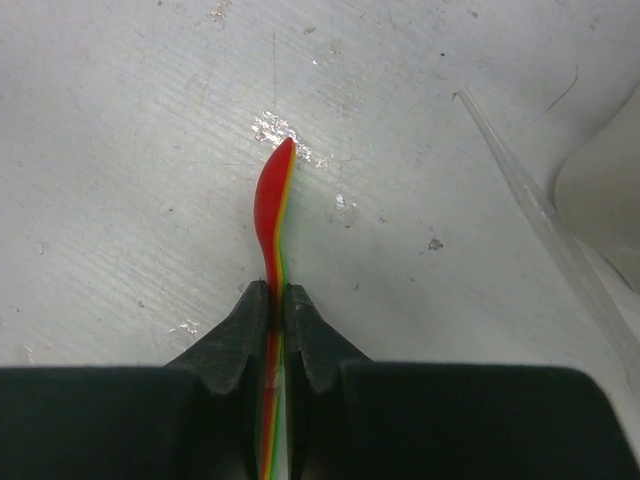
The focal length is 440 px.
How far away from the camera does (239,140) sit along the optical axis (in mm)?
148

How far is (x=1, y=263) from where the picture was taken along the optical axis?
0.14 meters

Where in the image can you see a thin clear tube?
(564, 251)

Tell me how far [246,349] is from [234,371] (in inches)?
0.51

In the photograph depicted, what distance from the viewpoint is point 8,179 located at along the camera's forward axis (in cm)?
14.3

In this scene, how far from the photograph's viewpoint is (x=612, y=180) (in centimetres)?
12.5

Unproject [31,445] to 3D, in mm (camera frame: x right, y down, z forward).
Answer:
(-20, 14, 28)

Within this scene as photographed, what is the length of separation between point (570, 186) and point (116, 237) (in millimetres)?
153

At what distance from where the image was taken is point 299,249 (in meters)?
0.15

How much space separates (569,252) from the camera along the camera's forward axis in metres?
0.16

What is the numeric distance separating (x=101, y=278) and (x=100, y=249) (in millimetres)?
10

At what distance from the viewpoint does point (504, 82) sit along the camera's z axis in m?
0.15

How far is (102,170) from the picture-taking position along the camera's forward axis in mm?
146

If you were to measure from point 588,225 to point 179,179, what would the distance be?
135 mm

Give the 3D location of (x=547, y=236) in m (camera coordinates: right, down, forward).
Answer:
(0.079, -0.001, 0.158)
